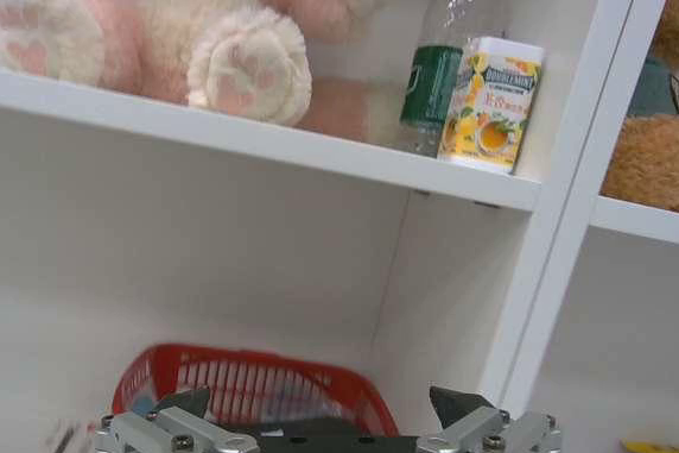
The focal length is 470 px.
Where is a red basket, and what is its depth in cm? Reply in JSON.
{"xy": [258, 387], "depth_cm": 53.4}
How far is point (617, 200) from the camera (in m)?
0.280
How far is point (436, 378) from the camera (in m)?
0.368
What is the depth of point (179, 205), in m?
0.484
